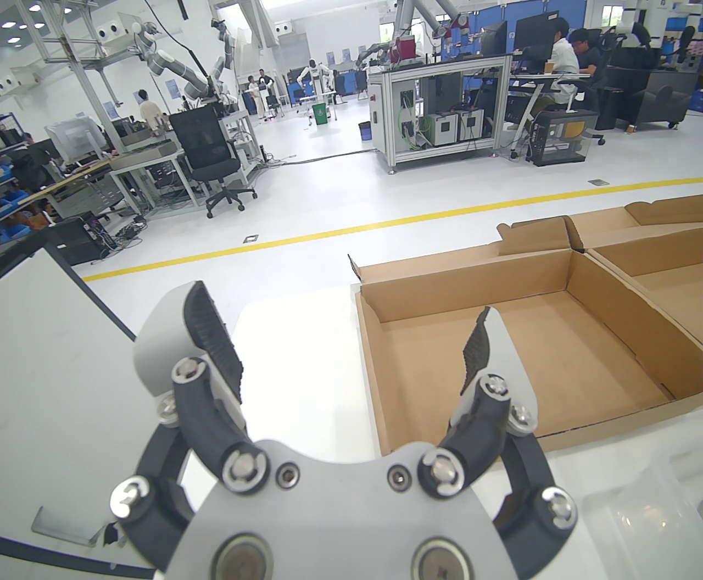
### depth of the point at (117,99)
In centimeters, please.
329.5 cm

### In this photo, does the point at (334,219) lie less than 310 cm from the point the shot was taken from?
yes

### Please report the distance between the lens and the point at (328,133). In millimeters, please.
4752 mm

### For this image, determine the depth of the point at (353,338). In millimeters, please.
410 mm

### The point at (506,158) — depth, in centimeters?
269.2 cm

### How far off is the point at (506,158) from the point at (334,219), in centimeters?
199.7 cm

